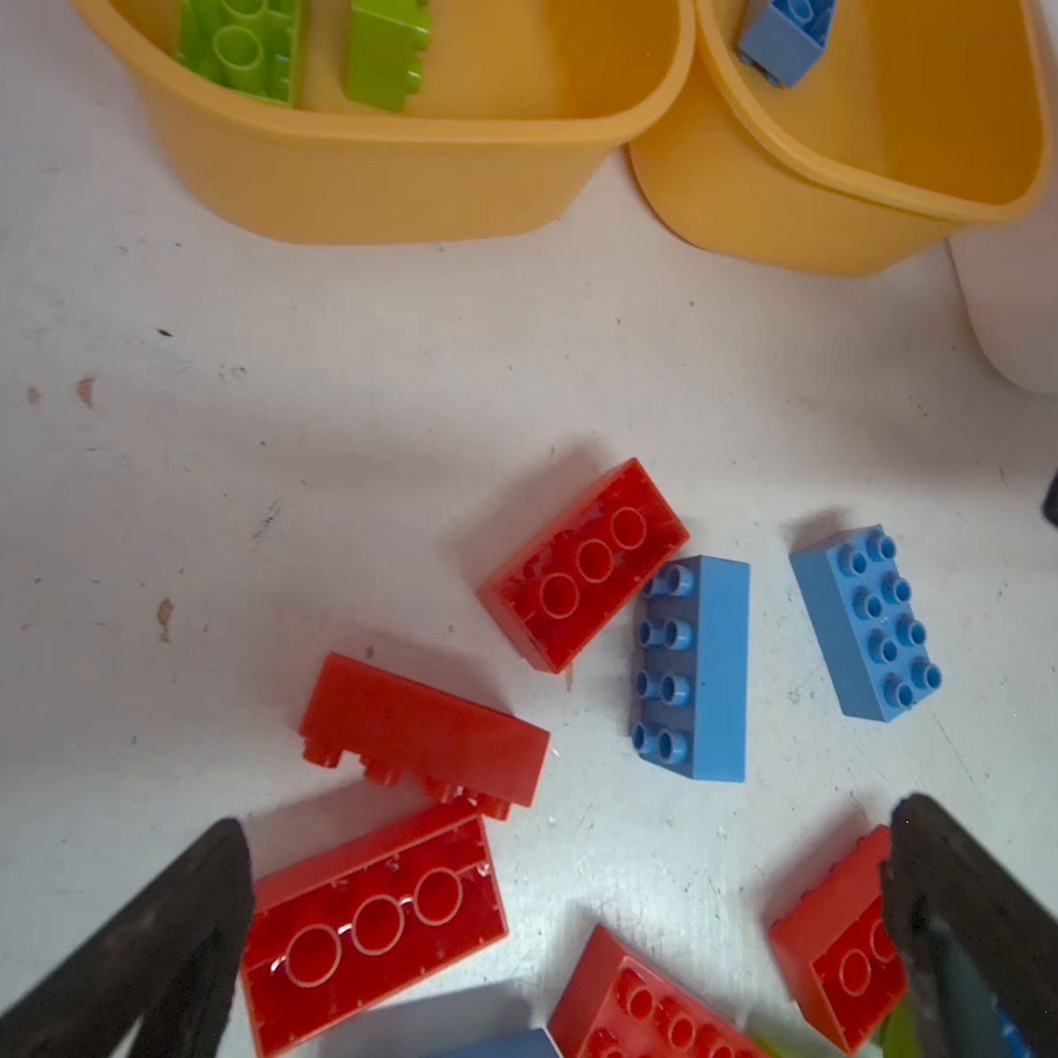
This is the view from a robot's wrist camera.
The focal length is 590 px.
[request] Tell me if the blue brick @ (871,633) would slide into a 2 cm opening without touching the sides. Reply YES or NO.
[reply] NO
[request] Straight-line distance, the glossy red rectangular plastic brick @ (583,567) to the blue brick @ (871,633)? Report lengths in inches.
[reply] 4.7
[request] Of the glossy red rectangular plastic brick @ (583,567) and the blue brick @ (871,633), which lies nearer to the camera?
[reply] glossy red rectangular plastic brick
